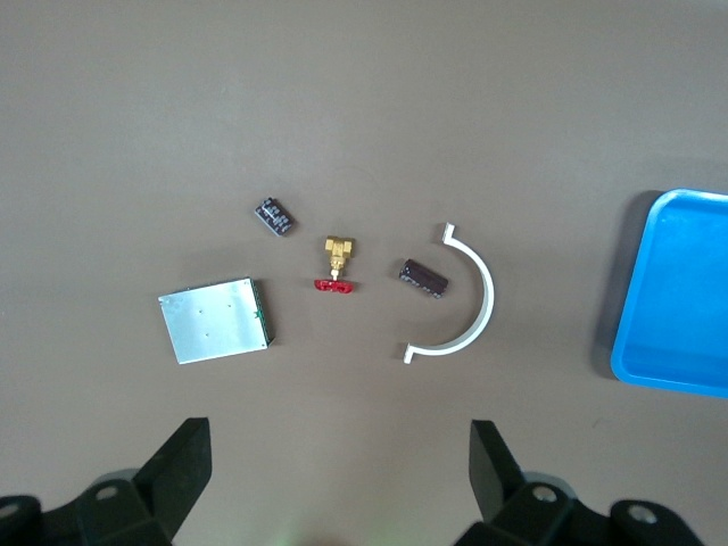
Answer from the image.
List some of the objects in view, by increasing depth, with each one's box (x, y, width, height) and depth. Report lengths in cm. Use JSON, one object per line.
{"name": "brass valve", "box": [325, 237, 29, 44], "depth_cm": 57.9}
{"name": "silver metal box", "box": [158, 278, 114, 86], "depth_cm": 59.4}
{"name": "white curved handle", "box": [404, 223, 91, 141], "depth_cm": 59.9}
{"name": "blue plastic tray", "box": [611, 189, 117, 208], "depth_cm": 60.3}

